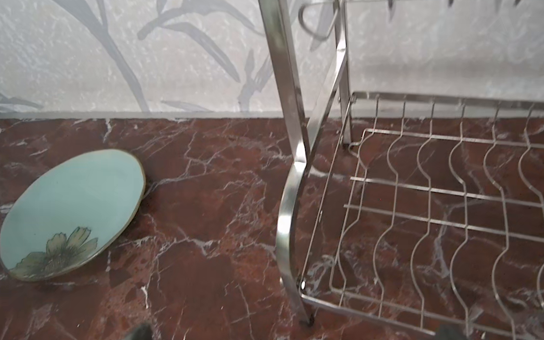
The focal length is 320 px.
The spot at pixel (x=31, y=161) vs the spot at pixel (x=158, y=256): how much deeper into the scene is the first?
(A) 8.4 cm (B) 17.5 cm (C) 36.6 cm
B
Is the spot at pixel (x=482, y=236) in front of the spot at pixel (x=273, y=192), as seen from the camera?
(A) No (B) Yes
B
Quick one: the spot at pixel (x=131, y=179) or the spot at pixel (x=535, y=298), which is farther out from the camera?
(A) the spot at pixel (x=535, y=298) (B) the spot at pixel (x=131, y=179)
B
